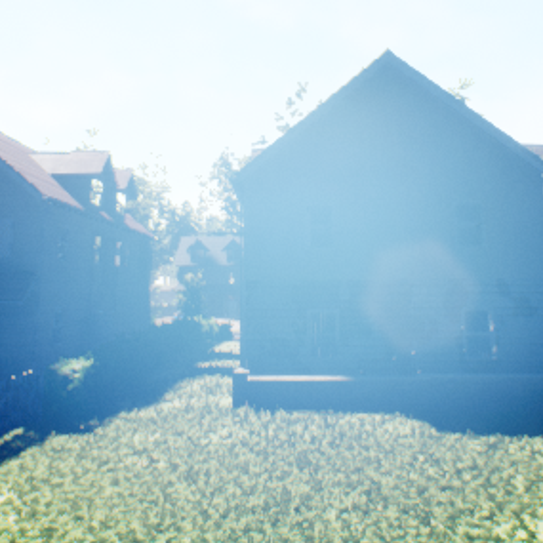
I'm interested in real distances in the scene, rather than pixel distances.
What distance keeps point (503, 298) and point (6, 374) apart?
1826cm

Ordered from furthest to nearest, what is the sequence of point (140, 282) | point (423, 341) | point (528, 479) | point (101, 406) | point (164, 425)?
1. point (140, 282)
2. point (423, 341)
3. point (101, 406)
4. point (164, 425)
5. point (528, 479)

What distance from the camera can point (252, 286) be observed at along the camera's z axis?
68.1 feet

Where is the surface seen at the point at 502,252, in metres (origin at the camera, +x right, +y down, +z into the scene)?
(7.66, -0.77, 20.58)

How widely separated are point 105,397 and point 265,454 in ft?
28.6

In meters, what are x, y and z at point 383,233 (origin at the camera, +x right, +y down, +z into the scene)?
(3.78, -1.41, 20.69)

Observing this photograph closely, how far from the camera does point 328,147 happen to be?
20784 mm

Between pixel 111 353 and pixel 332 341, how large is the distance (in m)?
7.45

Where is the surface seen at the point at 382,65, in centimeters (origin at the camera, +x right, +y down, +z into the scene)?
(387, -719, 2027)

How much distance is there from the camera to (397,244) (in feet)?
67.8

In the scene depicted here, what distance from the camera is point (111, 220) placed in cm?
3344

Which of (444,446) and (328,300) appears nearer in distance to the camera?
(444,446)

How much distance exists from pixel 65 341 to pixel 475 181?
61.2 feet

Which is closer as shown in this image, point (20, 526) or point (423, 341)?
point (20, 526)

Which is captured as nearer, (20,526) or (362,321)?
(20,526)

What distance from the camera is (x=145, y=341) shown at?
1031 inches

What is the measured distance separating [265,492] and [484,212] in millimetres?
13315

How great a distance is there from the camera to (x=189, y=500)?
1073cm

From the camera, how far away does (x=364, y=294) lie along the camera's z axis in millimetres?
20668

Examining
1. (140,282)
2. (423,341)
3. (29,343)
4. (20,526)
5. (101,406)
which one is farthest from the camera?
(140,282)

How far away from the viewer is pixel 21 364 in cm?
2442

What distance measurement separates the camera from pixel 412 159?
20.7 meters

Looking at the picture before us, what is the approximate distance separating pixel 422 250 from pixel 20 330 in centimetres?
1544
